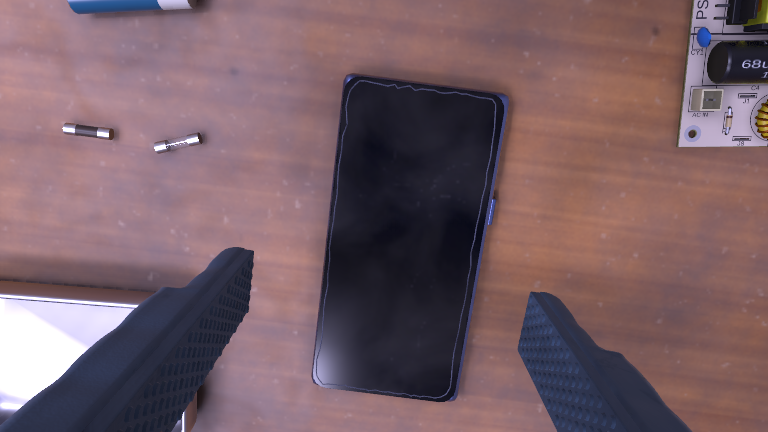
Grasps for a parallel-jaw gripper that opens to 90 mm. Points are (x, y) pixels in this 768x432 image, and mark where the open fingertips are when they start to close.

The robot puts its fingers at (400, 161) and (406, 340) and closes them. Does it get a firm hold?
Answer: No

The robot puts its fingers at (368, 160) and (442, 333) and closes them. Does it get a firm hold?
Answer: No

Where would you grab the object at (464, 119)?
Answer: [[308, 233], [502, 257]]

